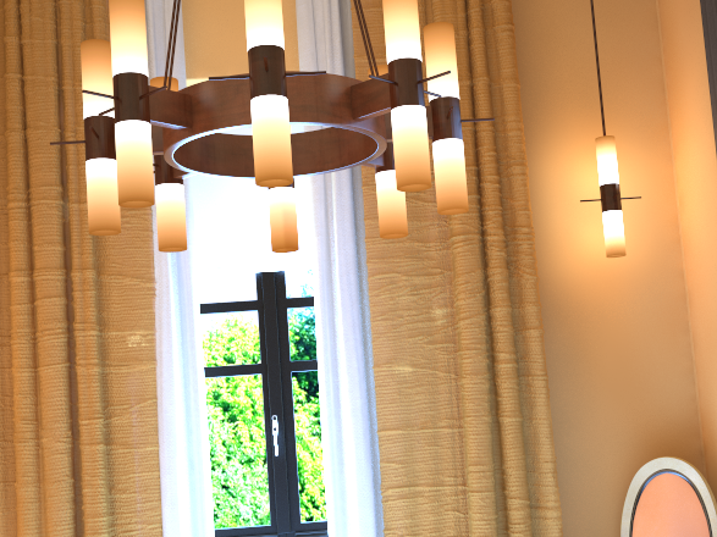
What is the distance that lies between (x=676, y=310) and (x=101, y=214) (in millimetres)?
2945

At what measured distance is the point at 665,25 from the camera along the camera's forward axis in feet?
16.6

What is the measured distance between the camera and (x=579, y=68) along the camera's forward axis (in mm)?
5076

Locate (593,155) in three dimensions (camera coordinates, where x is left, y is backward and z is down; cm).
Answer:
(-108, -502, -52)

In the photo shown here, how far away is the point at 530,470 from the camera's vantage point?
4653 mm

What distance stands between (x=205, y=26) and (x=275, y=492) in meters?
2.17

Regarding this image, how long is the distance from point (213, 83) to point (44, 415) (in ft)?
7.48

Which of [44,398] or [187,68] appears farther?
[187,68]

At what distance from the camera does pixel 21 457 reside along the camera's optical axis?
4494mm

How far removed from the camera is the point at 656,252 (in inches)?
195

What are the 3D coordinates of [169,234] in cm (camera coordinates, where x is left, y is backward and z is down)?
(57, -327, -10)

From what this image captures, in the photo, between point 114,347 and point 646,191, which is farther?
point 646,191

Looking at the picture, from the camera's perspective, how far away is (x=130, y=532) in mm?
4540

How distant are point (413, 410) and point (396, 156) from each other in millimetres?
2201

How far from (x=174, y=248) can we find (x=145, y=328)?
1398 millimetres

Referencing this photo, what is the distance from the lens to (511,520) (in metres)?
4.56

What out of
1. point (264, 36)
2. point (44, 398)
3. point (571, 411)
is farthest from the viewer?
point (571, 411)

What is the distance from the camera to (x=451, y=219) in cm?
475

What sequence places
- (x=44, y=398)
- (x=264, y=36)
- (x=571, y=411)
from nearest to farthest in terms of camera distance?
(x=264, y=36) < (x=44, y=398) < (x=571, y=411)

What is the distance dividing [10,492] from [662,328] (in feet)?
9.68

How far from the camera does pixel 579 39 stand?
5096mm

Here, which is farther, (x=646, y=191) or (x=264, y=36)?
(x=646, y=191)

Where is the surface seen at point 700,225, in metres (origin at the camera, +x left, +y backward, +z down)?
(-1.50, -4.74, -0.19)
